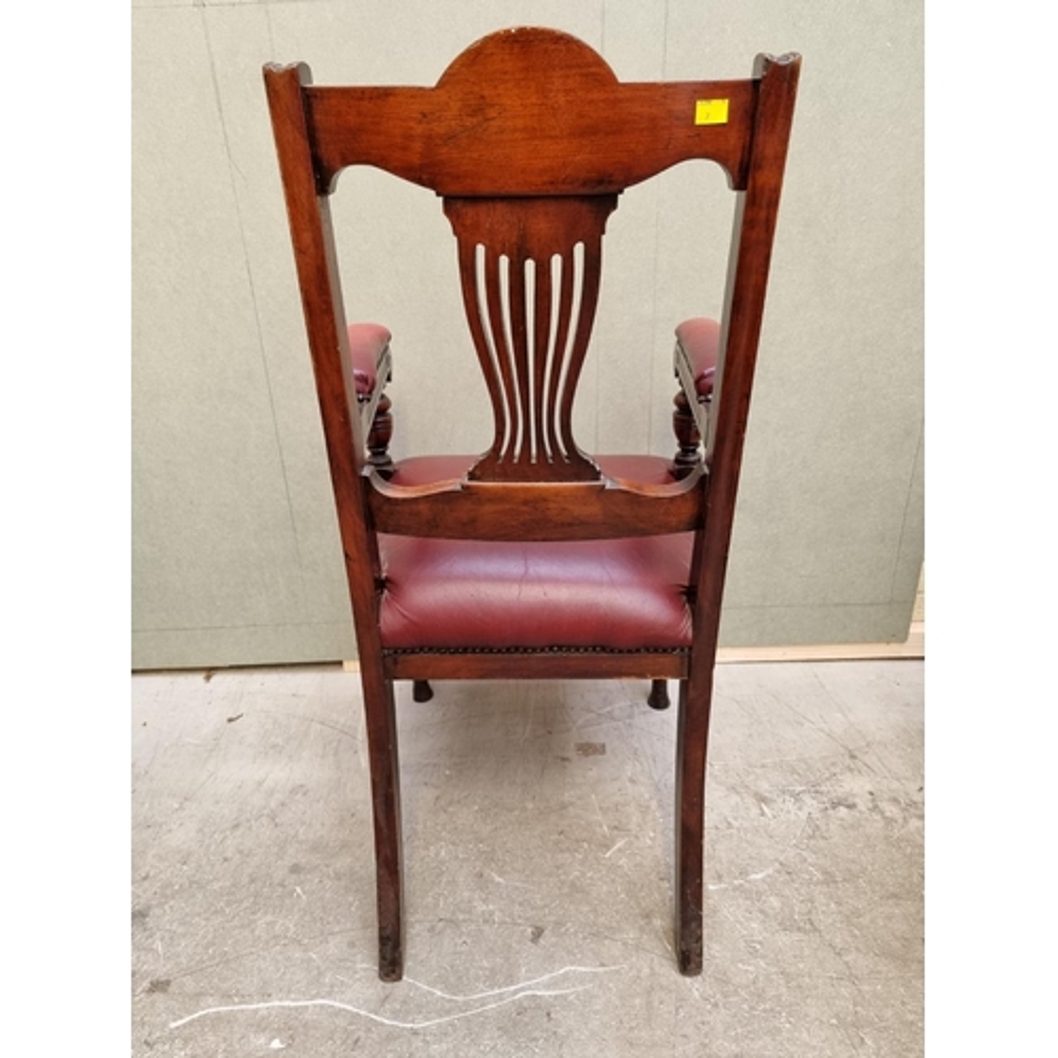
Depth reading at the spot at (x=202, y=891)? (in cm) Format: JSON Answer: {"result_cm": 176}
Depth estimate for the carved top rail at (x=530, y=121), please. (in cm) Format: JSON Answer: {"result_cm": 119}
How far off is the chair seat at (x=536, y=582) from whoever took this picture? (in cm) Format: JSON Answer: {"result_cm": 147}
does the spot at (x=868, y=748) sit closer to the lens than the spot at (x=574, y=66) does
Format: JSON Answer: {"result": false}
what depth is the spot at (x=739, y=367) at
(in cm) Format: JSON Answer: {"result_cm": 132}
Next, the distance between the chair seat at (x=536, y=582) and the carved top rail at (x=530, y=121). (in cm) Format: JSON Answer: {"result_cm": 54}
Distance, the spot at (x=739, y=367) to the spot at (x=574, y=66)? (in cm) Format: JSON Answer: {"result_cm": 36}
